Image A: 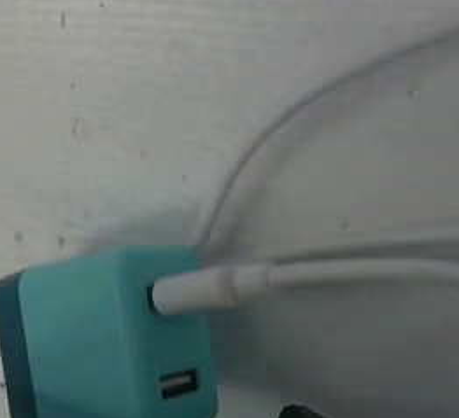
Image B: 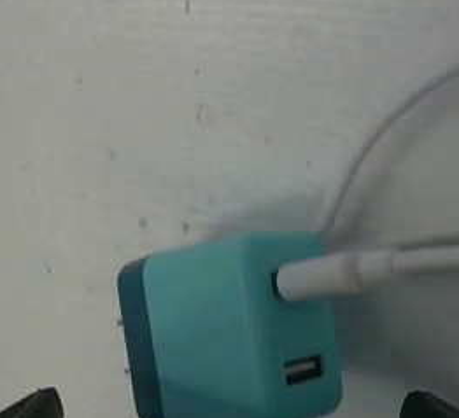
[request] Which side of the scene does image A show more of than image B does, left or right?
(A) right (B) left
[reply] (A) right
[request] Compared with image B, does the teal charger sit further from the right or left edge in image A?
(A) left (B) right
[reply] (B) right
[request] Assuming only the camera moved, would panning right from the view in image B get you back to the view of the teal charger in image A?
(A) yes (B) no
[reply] (A) yes
